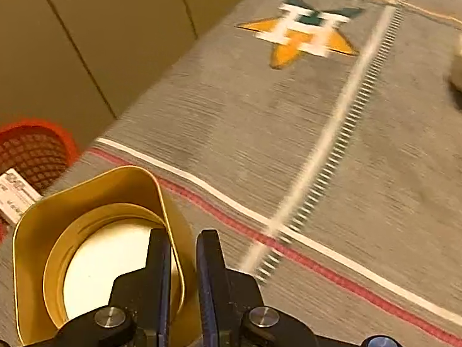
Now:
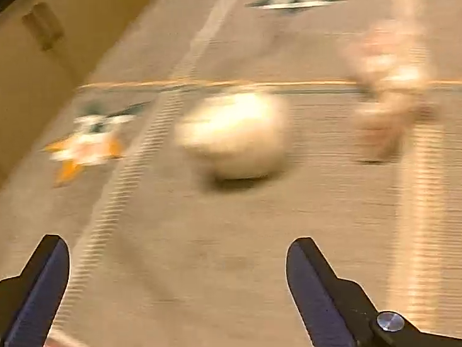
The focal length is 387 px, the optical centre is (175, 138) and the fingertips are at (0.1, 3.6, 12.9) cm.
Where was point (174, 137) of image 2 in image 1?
[402, 50]
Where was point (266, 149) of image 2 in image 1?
out of view
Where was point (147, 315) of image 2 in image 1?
[417, 225]
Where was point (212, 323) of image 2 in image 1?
out of view
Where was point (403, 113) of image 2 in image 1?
out of view
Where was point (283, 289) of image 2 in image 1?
out of view
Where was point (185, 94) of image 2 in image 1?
[403, 13]
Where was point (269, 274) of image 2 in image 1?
out of view
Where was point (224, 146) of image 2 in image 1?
out of view
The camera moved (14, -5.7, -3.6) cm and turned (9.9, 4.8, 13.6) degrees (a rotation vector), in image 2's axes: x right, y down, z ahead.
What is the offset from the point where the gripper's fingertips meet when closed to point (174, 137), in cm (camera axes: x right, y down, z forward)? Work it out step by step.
Match in image 1: (402, 50)
Lens distortion: too large to triangulate
Depth by eye ~ 30.9 cm
Right of the camera = (x - centre x) * depth / focal length = (174 - 175) * 30.9 / 387 = -0.1 cm
Down from the camera = (y - centre y) * depth / focal length = (137 - 138) * 30.9 / 387 = -0.1 cm
Offset = (right, down, depth) - fingertips = (-0.1, -0.1, 30.9) - (0.1, 3.6, 12.9) = (-0.2, -3.7, 18.0) cm
Is that point where the fingertips would close? no
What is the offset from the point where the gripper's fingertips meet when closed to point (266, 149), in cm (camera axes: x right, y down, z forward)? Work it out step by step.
Match in image 1: out of view, so can't triangulate
Depth by eye ~ 23.0 cm
Right of the camera = (x - centre x) * depth / focal length = (266 - 175) * 23.0 / 387 = 5.4 cm
Down from the camera = (y - centre y) * depth / focal length = (149 - 138) * 23.0 / 387 = 0.7 cm
Offset = (right, down, depth) - fingertips = (5.4, 0.7, 23.0) - (0.1, 3.6, 12.9) = (5.3, -2.9, 10.1) cm
Is that point where the fingertips would close? no
